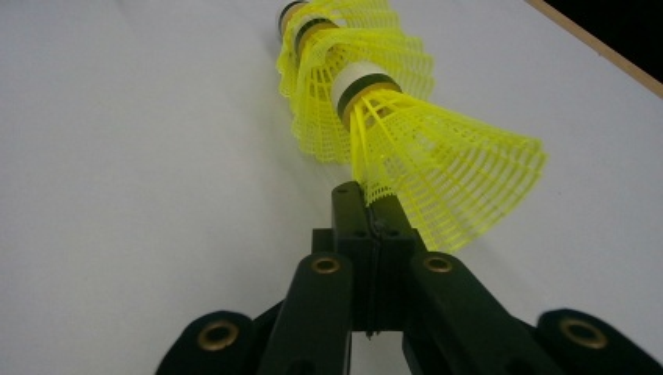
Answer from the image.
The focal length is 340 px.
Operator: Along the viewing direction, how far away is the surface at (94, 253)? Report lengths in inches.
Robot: about 4.6 inches
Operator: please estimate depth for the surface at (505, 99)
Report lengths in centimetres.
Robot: about 23.2 centimetres
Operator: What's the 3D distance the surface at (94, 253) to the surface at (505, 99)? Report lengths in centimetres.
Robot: about 24.7 centimetres
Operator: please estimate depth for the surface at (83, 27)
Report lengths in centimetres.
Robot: about 18.1 centimetres
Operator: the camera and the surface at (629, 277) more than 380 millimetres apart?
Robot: no
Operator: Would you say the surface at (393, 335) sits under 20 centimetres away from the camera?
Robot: yes
